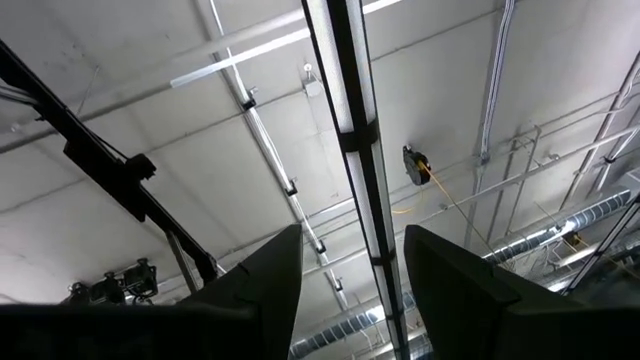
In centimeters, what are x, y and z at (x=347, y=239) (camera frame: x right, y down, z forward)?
(27.7, 60.2, 336.1)

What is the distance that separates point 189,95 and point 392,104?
1.408 meters

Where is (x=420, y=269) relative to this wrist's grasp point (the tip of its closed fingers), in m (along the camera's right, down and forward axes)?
(0.018, 0.006, -0.018)

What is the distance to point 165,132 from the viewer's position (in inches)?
78.31

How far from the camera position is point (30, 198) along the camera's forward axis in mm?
2061

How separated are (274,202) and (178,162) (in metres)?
0.842

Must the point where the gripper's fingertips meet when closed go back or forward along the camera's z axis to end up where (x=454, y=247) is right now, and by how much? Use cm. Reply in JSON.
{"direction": "back", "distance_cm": 2.3}

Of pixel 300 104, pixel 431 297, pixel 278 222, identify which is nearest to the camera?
pixel 431 297

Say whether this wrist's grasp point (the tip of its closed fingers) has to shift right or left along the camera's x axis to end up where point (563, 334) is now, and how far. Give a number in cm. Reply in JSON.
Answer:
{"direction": "right", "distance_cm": 2.3}

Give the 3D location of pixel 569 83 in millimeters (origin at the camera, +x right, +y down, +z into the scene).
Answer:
(2233, -880, 2870)

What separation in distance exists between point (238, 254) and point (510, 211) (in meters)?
3.354

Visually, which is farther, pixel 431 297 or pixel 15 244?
pixel 15 244

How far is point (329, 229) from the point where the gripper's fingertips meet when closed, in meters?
3.073

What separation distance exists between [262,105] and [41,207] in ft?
5.362

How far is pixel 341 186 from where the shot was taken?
2.818 m

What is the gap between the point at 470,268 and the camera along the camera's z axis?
7.2 centimetres

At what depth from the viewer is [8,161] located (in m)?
1.869

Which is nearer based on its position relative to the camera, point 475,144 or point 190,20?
point 190,20

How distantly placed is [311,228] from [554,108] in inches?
101.40

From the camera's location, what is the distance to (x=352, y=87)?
1.264 meters

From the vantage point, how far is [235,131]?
7.029ft

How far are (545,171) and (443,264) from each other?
4485 millimetres

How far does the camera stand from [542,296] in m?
0.060

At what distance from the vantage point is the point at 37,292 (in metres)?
2.595

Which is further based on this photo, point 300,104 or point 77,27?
point 300,104

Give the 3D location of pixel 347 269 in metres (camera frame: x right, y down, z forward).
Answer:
(0.308, 1.013, 3.725)

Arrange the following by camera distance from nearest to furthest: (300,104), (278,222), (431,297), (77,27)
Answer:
(431,297)
(77,27)
(300,104)
(278,222)
